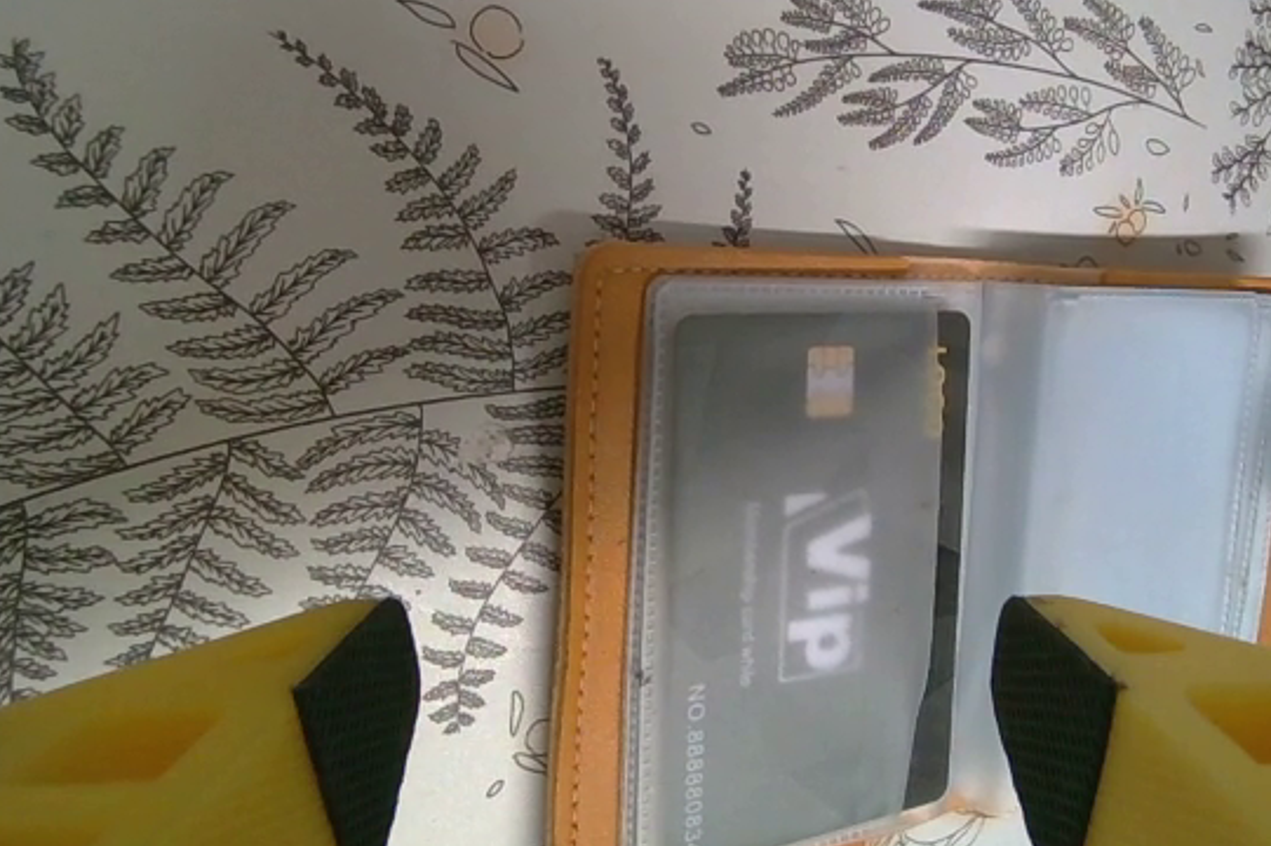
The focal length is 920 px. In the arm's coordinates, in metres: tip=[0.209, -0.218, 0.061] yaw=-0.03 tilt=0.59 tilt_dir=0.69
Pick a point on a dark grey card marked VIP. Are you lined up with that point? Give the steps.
Dark grey card marked VIP: pixel (814, 539)
Spot straight below the gripper: (578, 528)
Gap right in the image ≈ 0.036 m
Gap up in the image ≈ -0.006 m
Image right, in the arm's axes = (cos(yaw), sin(yaw)) = (cos(-0.03), sin(-0.03)) = (1.000, -0.030)
Image up, in the arm's axes = (-sin(yaw), cos(yaw)) = (0.030, 1.000)
Move = gap right × image right + gap up × image up = 0.036 × (1.000, -0.030) + (-0.006) × (0.030, 1.000) = (0.036, -0.007) m
New position = tip + move = (0.209, -0.218) + (0.036, -0.007) = (0.245, -0.225) m
Length of the move = √(0.036² + (-0.007)²) = 0.037 m
Lined up (within 0.02 m)? 0.037 ≥ 0.02, so no
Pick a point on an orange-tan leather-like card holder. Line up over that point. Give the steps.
Orange-tan leather-like card holder: pixel (597, 515)
Spot straight below the gripper: (578, 528)
Gap right in the image ≈ 0.003 m
Gap up in the image ≈ 0.002 m
Image right, in the arm's axes = (cos(yaw), sin(yaw)) = (cos(-0.03), sin(-0.03)) = (1.000, -0.030)
Image up, in the arm's axes = (-sin(yaw), cos(yaw)) = (0.030, 1.000)
Move = gap right × image right + gap up × image up = 0.003 × (1.000, -0.030) + 0.002 × (0.030, 1.000) = (0.003, 0.002) m
New position = tip + move = (0.209, -0.218) + (0.003, 0.002) = (0.212, -0.216) m
Length of the move = √(0.003² + 0.002²) = 0.004 m
Lined up already (within 0.02 m)? 0.004 < 0.02, so yes
